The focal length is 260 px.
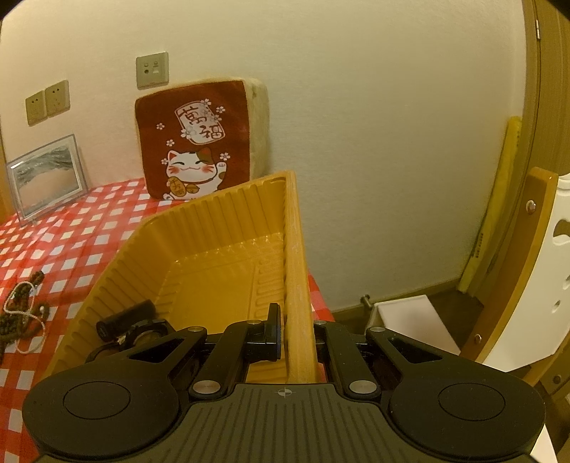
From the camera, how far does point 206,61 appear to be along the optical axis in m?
0.52

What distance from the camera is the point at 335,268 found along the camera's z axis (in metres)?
1.02

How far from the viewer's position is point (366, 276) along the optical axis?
1.10 metres

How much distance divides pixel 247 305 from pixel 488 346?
0.36 metres

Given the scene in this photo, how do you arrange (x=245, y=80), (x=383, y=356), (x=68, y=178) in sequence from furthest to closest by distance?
(x=68, y=178) → (x=245, y=80) → (x=383, y=356)

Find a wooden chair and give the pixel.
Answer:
(527,270)

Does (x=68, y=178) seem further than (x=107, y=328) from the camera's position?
Yes

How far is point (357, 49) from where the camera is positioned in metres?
0.58

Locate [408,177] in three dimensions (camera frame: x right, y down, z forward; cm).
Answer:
(44.8, -24.9, 87.4)

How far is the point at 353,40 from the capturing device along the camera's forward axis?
56.5 centimetres

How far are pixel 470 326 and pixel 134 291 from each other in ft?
5.08

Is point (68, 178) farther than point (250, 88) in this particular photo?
Yes

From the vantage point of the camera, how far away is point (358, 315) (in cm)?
121.8

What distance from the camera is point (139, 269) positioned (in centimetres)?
25.4

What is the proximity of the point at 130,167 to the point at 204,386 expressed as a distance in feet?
2.41

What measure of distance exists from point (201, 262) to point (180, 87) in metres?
0.32

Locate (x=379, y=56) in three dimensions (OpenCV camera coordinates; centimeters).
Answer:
(28.1, -56.4, 60.6)

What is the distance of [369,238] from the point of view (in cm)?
98.3
